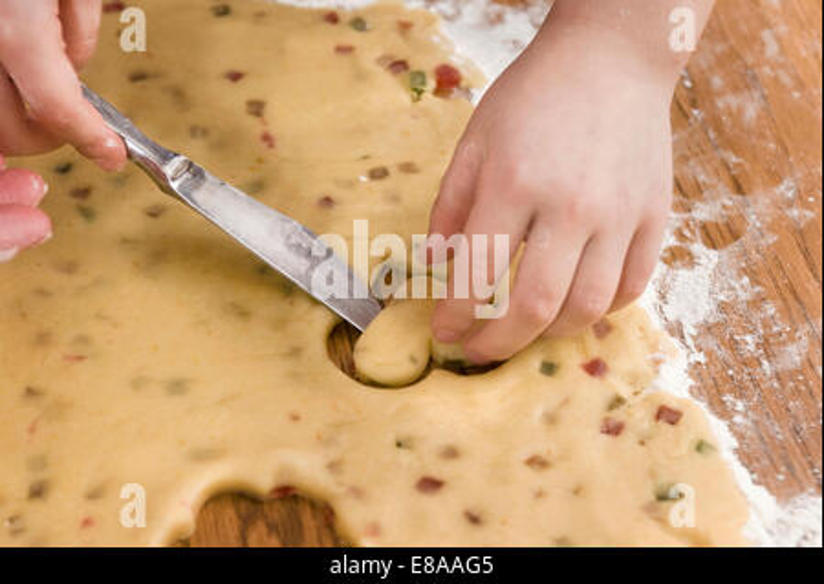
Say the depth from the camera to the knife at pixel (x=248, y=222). 0.616 m.
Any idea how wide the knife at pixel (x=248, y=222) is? 0.016 m.
